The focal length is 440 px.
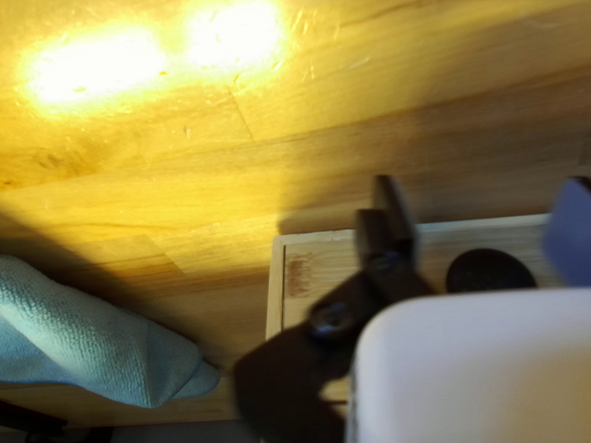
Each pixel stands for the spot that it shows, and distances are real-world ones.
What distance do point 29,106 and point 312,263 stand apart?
0.408 feet

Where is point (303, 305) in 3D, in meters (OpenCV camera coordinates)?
(0.004, 0.035, 0.183)

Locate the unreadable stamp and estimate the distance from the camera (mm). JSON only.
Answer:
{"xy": [298, 275], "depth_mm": 192}

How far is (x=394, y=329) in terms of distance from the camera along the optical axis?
0.072 meters

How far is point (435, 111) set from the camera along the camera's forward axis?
0.150 meters

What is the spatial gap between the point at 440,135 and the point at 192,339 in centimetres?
25.1

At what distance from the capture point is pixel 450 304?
76mm

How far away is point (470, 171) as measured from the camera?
0.175 m

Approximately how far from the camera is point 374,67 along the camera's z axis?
0.136m

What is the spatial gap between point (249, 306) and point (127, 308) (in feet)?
0.266

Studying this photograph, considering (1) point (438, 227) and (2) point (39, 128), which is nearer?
(2) point (39, 128)

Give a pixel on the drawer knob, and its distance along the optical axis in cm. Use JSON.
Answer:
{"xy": [489, 270], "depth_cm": 15.4}

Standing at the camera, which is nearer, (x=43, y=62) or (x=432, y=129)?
(x=43, y=62)

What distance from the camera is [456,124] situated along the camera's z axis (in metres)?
0.155

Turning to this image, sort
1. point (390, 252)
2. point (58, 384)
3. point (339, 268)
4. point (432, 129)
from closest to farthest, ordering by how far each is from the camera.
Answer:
1. point (390, 252)
2. point (432, 129)
3. point (339, 268)
4. point (58, 384)

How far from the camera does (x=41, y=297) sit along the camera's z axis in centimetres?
21.9

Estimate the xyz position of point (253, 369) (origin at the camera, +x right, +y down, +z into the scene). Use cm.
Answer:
(-0.9, 3.1, 9.1)

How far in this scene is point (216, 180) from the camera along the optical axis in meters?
0.181
